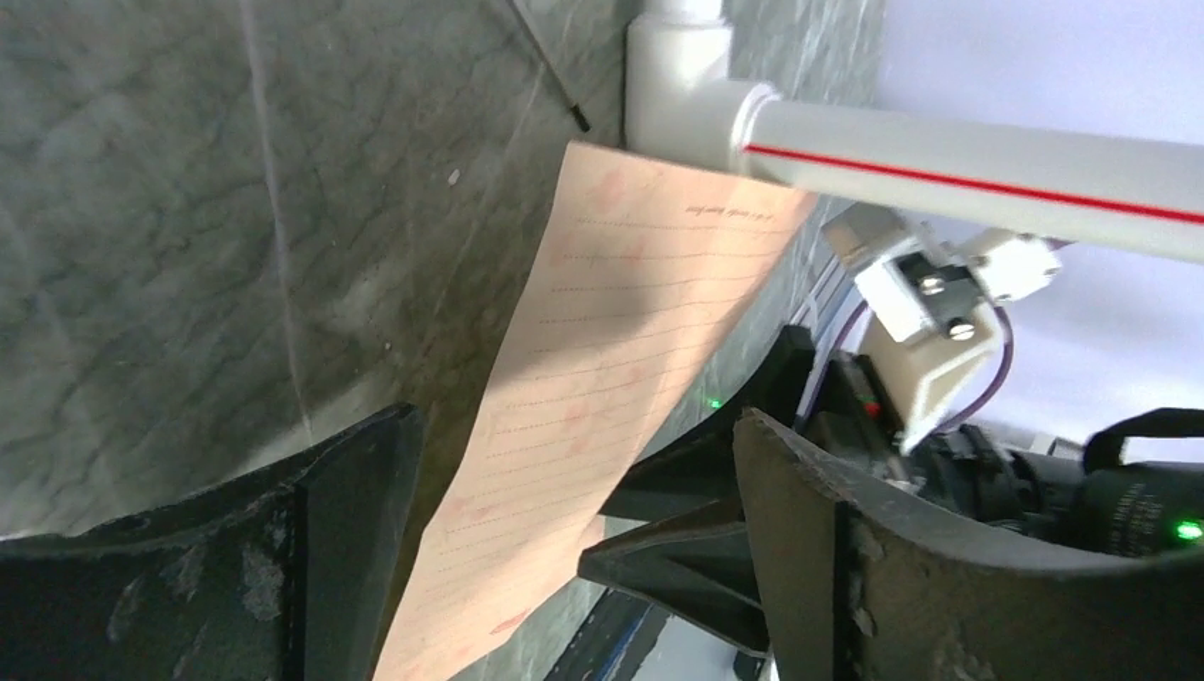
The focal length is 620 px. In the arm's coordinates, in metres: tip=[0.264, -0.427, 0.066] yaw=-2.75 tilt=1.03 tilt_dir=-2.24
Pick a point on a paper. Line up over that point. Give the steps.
Paper: pixel (666, 237)
Spot straight below the gripper: (429, 357)
Error right in the picture ≈ 0.034 m
Error up in the picture ≈ 0.037 m
Picture right, in the arm's axes = (cos(yaw), sin(yaw)) = (cos(-2.75), sin(-2.75)) = (-0.924, -0.382)
Picture up, in the arm's axes = (-sin(yaw), cos(yaw)) = (0.382, -0.924)
Move = error right · picture right + error up · picture up = 0.034 · (-0.924, -0.382) + 0.037 · (0.382, -0.924) = (-0.017, -0.047) m
Target = tip + move = (0.264, -0.427) + (-0.017, -0.047) = (0.247, -0.474) m
Distance to move = √((-0.017)² + (-0.047)²) = 0.050 m
Lined up already (within 0.02 m)? 0.050 ≥ 0.02, so no
